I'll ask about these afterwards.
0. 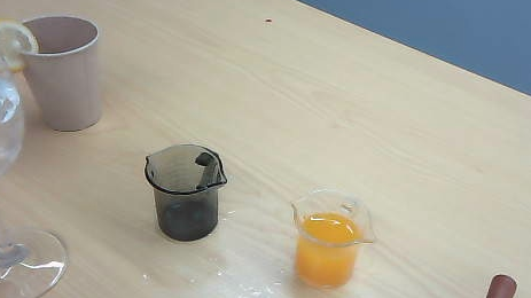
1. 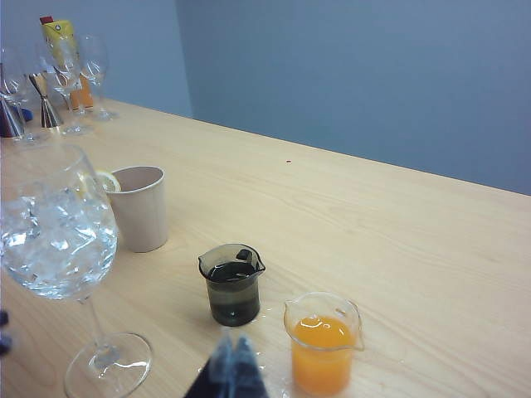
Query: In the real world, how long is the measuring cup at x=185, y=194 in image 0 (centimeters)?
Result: around 8.1 cm
